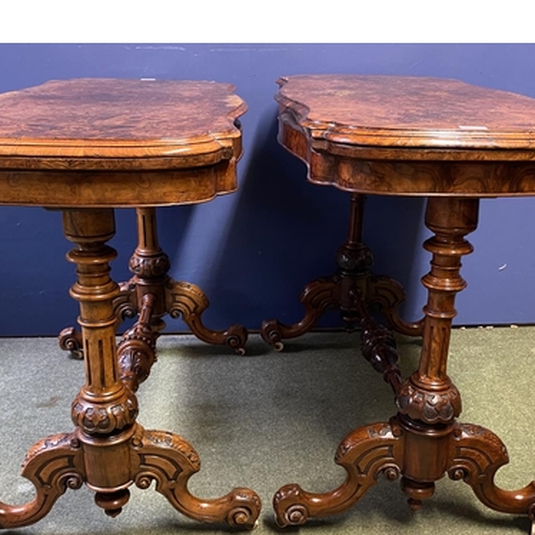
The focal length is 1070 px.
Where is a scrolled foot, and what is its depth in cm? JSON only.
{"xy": [176, 475], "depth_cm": 179.0}
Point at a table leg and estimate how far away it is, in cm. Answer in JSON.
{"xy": [105, 418], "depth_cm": 171.2}
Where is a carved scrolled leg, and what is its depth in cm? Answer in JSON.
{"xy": [359, 479], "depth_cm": 181.5}
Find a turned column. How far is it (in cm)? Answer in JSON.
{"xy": [431, 372], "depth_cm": 176.3}
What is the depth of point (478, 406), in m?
2.247
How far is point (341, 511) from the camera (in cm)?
183.9
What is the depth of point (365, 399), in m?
2.272
